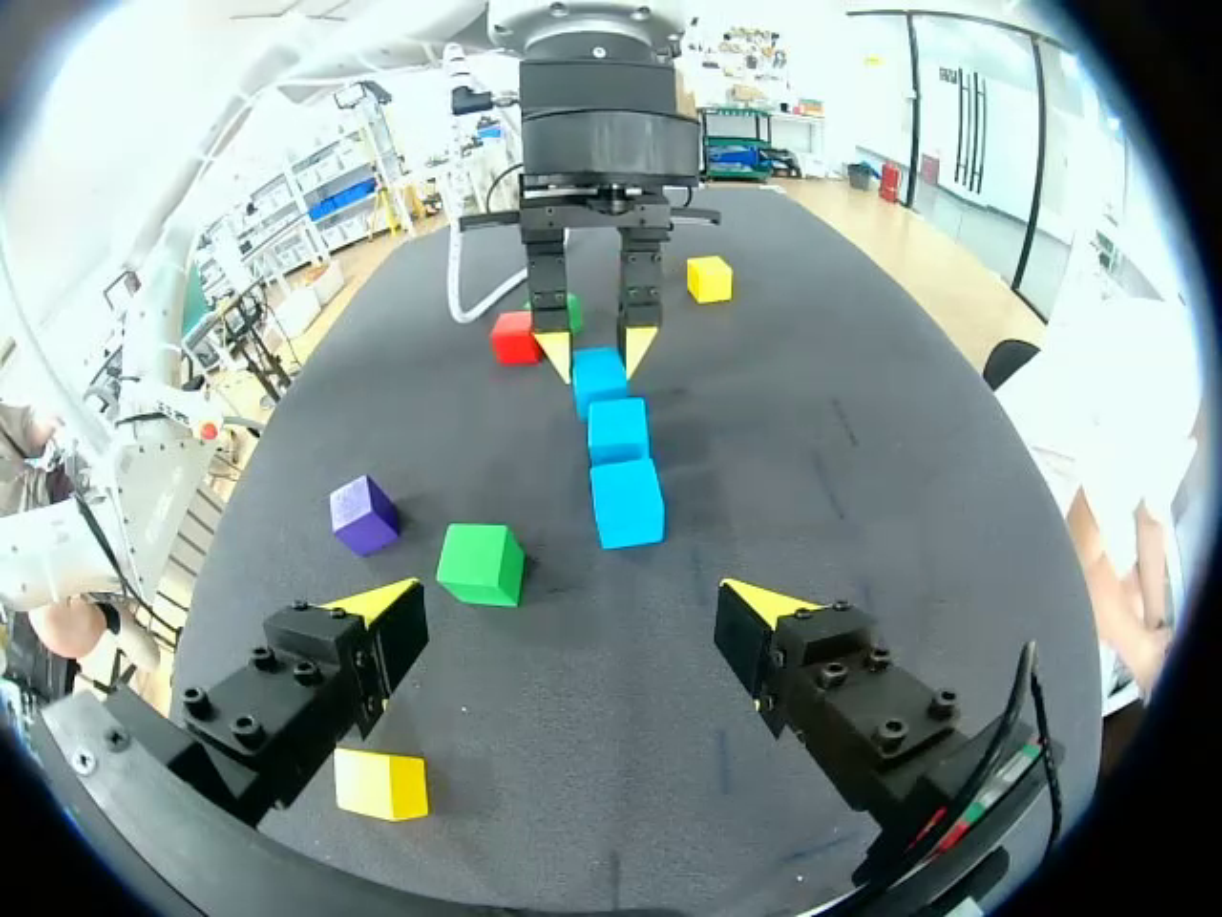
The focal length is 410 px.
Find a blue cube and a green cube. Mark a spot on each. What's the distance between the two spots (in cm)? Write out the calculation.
Blue cube: pixel (631, 511), depth ≈ 17.2 cm
Green cube: pixel (482, 564), depth ≈ 16.4 cm
Difference across the image ≈ 6.8 cm
Depth difference = 17.2 − 16.4 = 0.8 cm
Straight-line distance = √(difference across the image² + depth difference²) = √(6.8² + 0.8²) = 6.8 cm
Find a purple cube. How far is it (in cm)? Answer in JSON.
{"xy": [363, 511], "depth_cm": 19.1}
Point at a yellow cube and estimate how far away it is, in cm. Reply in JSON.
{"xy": [711, 277], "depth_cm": 30.1}
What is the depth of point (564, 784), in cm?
12.2
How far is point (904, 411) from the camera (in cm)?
21.3
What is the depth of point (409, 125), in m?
2.676
